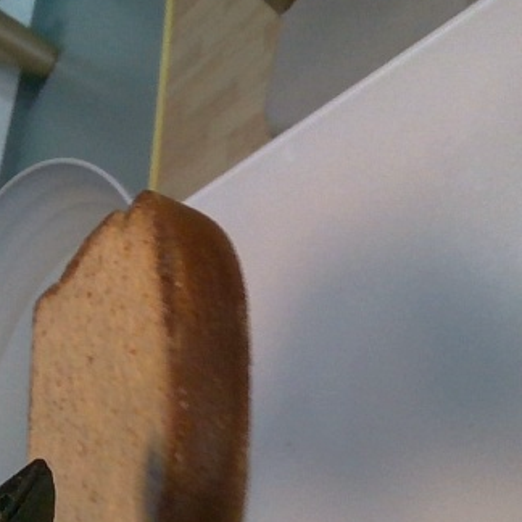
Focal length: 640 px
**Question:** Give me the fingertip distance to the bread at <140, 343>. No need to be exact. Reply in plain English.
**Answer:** That's about 7 cm.

